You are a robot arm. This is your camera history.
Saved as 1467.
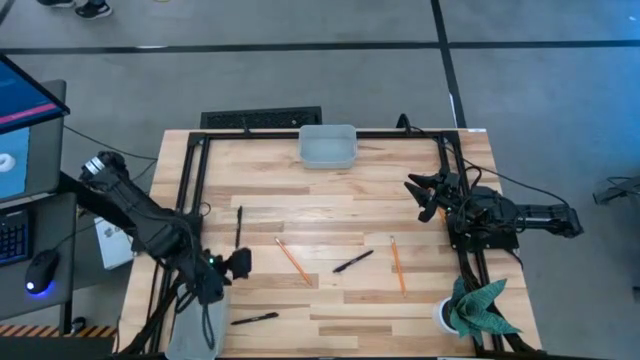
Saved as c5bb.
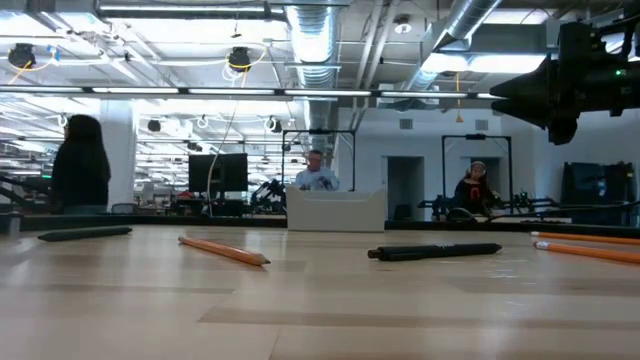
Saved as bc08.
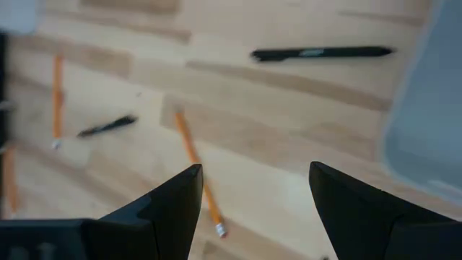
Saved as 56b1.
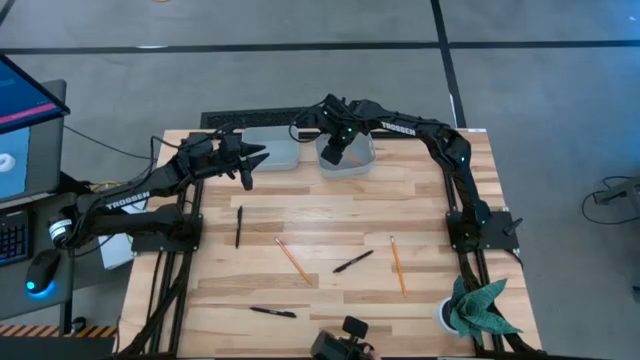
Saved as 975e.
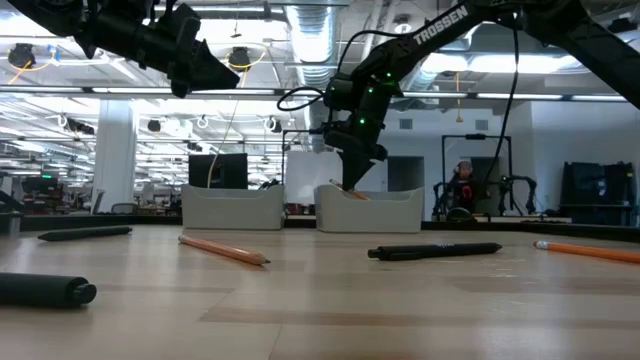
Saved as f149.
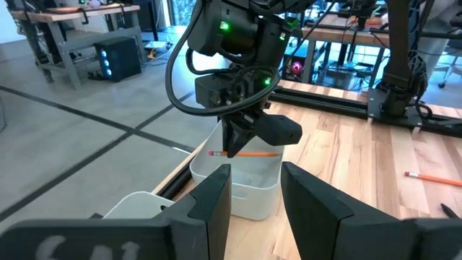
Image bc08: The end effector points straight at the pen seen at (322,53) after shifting 3.2 inches right and 2.0 inches up.
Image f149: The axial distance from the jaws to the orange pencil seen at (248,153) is 10.2 inches.
